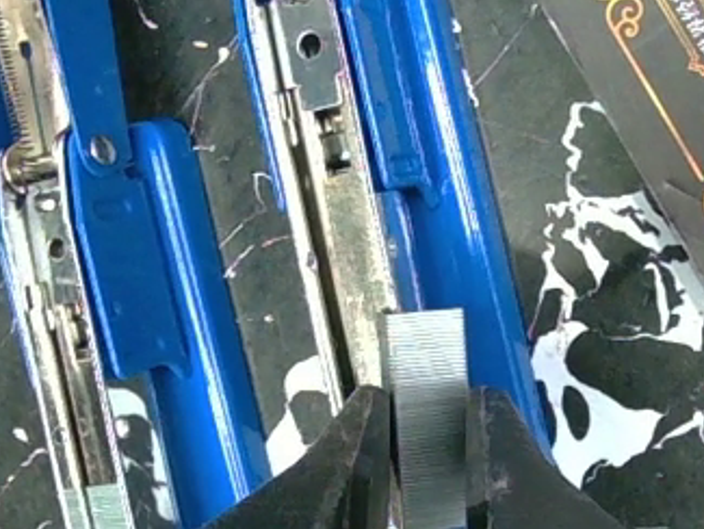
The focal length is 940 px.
The spot at pixel <96, 98> and the grey staple strip at <432, 404> are 3.4 in apart.
In camera coordinates, the grey staple strip at <432, 404> has a depth of 5.7 in.
Along the camera's viewing axis, the spot at pixel <7, 70> is 7.1 in out.
